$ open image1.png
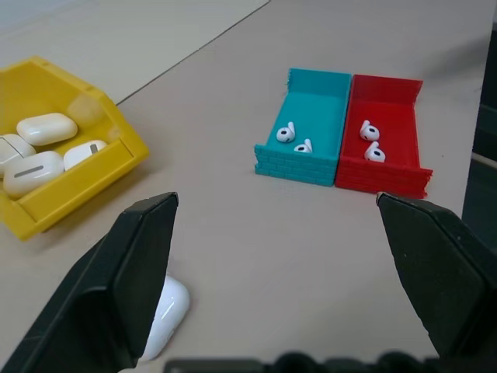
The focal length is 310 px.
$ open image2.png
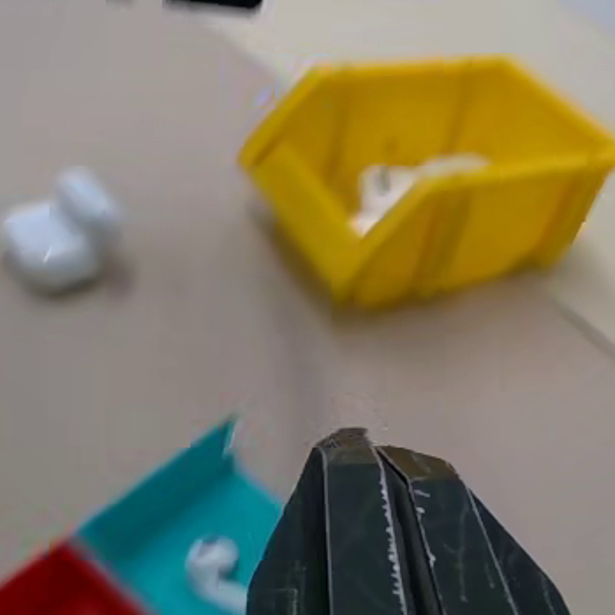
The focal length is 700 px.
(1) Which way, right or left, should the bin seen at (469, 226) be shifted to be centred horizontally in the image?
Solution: Left
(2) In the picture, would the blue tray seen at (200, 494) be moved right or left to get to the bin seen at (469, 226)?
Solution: Right
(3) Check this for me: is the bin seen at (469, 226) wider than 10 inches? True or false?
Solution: False
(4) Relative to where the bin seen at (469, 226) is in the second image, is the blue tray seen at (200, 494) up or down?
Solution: Down
